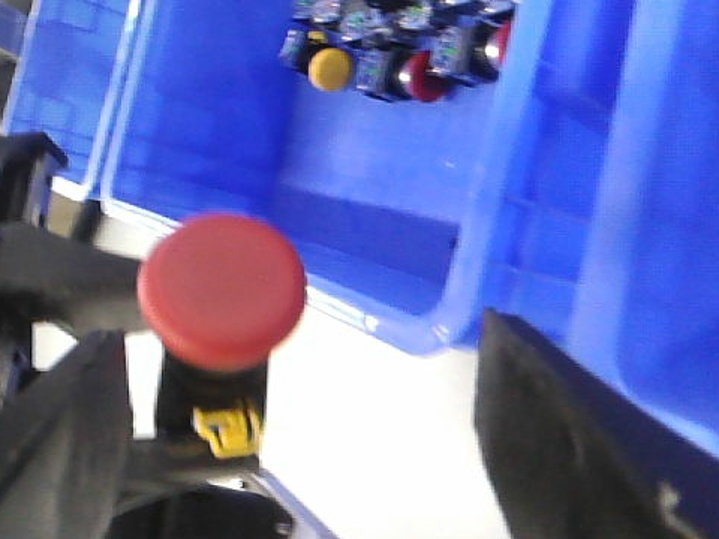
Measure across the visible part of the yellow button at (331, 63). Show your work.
Actual size ≈ 3.6 cm
Opposite edges: (331, 48), (331, 90)
Size in the image = 90 − 48 = 42 px
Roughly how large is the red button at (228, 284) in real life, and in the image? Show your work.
Actual size ≈ 3.4 cm
Opposite edges: (166, 347), (279, 234)
Size in the image = √((279 − 166)² + (347 − 234)²) = 160 px
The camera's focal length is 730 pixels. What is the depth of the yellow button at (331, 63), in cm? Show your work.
Depth = focal length × actual size ÷ size in the image = 730 × 3.6 ÷ 42 = 62.6 cm
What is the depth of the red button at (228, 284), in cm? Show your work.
Depth = focal length × actual size ÷ size in the image = 730 × 3.4 ÷ 160 = 15.5 cm
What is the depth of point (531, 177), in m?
0.299
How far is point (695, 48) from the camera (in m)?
0.252
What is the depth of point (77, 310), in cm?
21.6
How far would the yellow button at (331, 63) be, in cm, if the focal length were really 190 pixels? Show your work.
Depth = focal length × actual size ÷ size in the image = 190 × 3.6 ÷ 42 = 16.3 cm
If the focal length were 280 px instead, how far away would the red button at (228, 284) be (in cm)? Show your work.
Depth = focal length × actual size ÷ size in the image = 280 × 3.4 ÷ 160 = 6.0 cm
